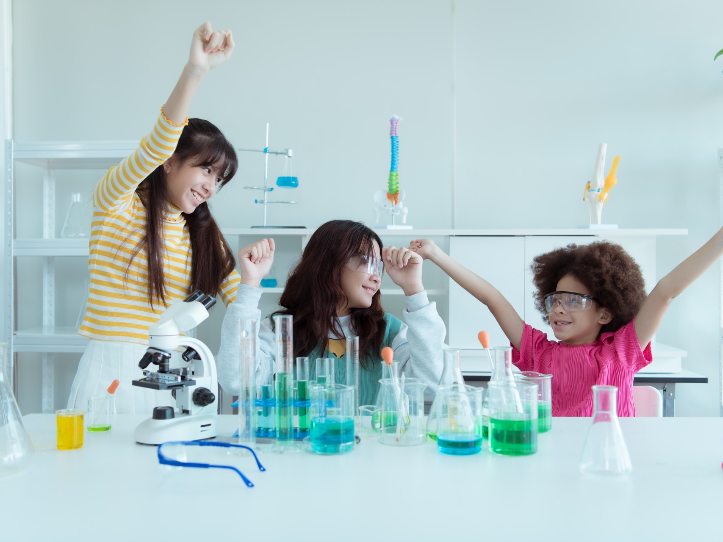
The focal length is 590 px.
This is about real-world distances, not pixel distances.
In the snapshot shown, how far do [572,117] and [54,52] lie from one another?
2.79 metres

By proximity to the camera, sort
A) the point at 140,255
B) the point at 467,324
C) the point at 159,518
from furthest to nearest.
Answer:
the point at 467,324, the point at 140,255, the point at 159,518

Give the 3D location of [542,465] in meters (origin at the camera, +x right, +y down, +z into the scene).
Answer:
(0.34, 0.36, 1.10)

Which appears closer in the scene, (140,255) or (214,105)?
(140,255)

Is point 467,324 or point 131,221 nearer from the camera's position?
point 131,221

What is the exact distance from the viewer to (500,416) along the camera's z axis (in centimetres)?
119

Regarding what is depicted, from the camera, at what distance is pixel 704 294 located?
10.1 ft

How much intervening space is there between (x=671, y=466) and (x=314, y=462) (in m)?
0.66

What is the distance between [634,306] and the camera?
1.87 meters

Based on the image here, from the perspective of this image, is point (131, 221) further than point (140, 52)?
No

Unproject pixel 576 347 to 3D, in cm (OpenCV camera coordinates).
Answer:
(66, 24, 183)

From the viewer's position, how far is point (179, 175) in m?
1.74

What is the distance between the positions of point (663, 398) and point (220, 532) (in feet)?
7.52

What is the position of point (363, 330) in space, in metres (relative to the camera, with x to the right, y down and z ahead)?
(0.00, 0.19, 1.87)

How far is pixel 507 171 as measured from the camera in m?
3.12

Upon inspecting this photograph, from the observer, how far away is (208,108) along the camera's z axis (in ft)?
10.3

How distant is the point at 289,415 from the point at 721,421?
1.05m

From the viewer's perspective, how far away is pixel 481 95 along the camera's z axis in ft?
10.2

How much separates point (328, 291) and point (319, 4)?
1951mm

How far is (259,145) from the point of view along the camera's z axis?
10.3 feet

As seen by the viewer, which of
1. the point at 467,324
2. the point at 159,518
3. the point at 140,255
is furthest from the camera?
the point at 467,324

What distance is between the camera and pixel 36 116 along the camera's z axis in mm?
3152

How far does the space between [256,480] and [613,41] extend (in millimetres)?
2985
